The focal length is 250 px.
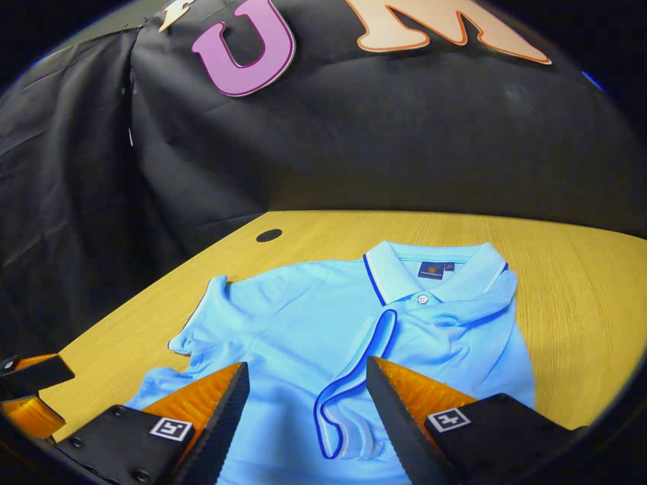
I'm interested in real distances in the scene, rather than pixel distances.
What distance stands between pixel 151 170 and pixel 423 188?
80.2 cm

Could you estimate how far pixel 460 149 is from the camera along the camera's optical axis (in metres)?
0.322

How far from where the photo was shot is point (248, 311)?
26.6cm

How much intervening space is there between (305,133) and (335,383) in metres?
0.442

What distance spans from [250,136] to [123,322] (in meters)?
0.477

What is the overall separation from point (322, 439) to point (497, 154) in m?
0.458

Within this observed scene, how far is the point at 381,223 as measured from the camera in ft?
1.401

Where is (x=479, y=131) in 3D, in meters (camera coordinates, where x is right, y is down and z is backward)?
(0.249, -0.203, -0.286)

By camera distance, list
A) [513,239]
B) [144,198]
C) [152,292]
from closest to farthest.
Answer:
[513,239] < [152,292] < [144,198]

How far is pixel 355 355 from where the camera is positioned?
0.174 metres

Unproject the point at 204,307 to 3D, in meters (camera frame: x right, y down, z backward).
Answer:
(-0.150, 0.092, -0.270)

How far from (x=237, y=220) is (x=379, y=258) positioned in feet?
1.484

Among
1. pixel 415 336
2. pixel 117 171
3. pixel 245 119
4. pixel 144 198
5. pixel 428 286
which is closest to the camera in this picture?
pixel 415 336

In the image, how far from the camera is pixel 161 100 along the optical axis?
17.77 inches

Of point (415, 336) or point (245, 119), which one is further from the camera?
point (245, 119)

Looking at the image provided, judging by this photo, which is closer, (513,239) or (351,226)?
(513,239)

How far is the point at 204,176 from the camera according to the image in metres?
0.571

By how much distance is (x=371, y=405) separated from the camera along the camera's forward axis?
5.05 inches

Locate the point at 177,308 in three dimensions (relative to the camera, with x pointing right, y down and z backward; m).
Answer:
(-0.217, 0.109, -0.302)

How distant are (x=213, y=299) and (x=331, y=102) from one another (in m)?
0.400

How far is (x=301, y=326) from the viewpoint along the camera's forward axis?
0.756 feet

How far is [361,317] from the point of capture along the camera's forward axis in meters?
0.224

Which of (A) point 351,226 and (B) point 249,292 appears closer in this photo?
(B) point 249,292
